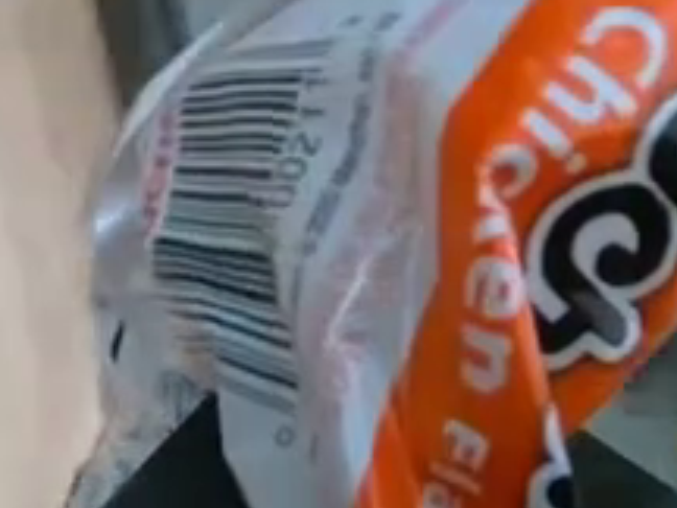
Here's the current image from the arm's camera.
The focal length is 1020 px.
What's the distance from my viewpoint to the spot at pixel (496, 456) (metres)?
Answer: 0.067 metres
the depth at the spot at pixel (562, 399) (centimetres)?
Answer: 7.2 centimetres
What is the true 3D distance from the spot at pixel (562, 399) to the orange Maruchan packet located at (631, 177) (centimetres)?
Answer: 1.6 centimetres
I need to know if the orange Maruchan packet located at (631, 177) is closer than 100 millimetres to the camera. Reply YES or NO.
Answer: YES
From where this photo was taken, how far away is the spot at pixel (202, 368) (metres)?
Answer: 0.087 metres
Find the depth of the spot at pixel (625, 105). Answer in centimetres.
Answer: 7.4 centimetres
